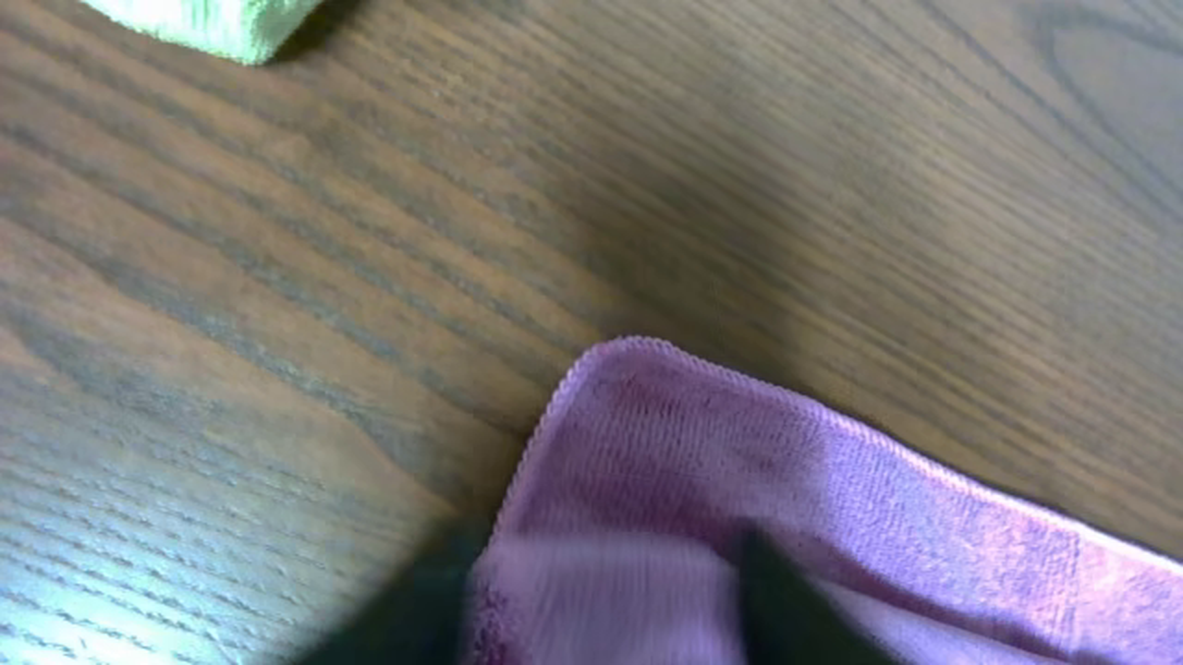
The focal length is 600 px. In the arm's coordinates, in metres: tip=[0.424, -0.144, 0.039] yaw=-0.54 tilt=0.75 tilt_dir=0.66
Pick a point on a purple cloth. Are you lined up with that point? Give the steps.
Purple cloth: at (679, 453)
Spot straight below the gripper: (529, 524)
Offset right in the picture ~ 0.038 m
Offset up in the picture ~ 0.017 m
Picture right, in the arm's axes = (cos(yaw), sin(yaw)) = (cos(-0.54), sin(-0.54)) = (0.858, -0.514)
Picture up, in the arm's axes = (-sin(yaw), cos(yaw)) = (0.514, 0.858)
Move = offset right * picture right + offset up * picture up = 0.038 * (0.858, -0.514) + 0.017 * (0.514, 0.858) = (0.041, -0.005) m
New position = tip + move = (0.424, -0.144) + (0.041, -0.005) = (0.465, -0.149) m
Distance to move = sqrt(0.041**2 + (-0.005)**2) = 0.041 m
Lined up (within 0.02 m)? 0.041 >= 0.02, so no
